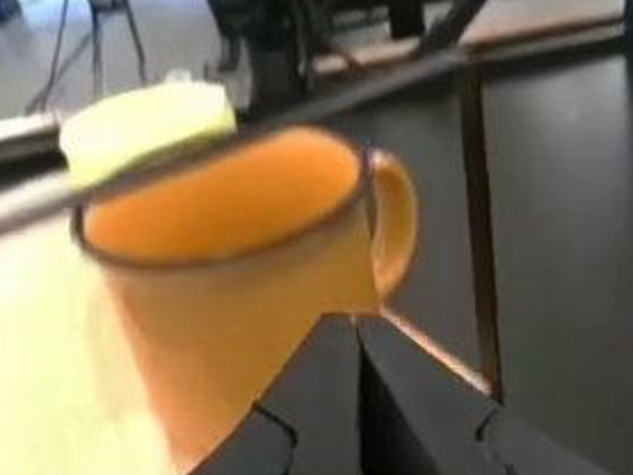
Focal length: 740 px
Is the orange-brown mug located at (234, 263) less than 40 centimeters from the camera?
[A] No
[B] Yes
B
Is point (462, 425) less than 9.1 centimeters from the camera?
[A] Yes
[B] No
A
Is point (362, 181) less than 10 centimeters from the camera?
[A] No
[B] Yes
A
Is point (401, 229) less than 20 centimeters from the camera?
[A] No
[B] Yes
A
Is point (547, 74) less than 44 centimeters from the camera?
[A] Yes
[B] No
B
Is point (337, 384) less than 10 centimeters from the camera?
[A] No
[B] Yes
B
